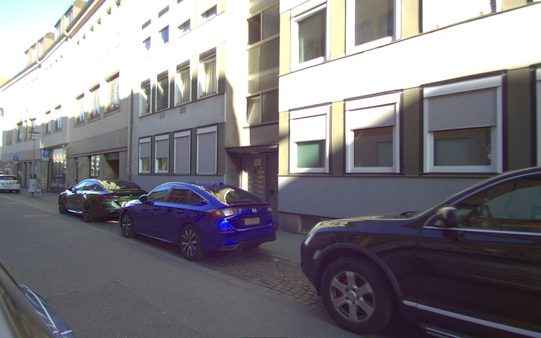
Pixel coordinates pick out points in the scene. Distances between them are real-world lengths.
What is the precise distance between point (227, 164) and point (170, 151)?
3.53m

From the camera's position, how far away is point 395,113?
18.9 feet

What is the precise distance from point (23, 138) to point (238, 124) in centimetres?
3281

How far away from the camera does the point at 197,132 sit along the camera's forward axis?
1027cm

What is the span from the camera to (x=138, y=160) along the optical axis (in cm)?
1342

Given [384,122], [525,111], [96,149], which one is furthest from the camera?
[96,149]

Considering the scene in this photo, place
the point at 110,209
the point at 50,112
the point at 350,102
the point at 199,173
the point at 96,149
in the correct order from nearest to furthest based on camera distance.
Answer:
the point at 350,102
the point at 110,209
the point at 199,173
the point at 96,149
the point at 50,112

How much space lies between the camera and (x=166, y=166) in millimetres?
11557

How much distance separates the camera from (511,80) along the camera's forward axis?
14.8ft

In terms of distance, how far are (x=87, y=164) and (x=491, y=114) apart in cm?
2109

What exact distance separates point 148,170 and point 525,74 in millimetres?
12545

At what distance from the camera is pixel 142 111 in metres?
13.6

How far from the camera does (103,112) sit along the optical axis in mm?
16839

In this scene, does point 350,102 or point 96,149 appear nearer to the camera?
point 350,102

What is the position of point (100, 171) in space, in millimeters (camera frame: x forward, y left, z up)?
(16922, 10000, -193)

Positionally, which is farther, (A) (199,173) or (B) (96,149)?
(B) (96,149)

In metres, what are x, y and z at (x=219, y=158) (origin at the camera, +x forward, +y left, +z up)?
(9.39, 1.55, 0.31)

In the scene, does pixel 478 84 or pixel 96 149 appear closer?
pixel 478 84

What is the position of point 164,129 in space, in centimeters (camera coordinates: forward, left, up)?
(1185, 427, 156)

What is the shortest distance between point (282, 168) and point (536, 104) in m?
5.80

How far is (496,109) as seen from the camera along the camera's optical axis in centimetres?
467

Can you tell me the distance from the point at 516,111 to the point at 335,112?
127 inches

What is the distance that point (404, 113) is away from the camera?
18.3 feet
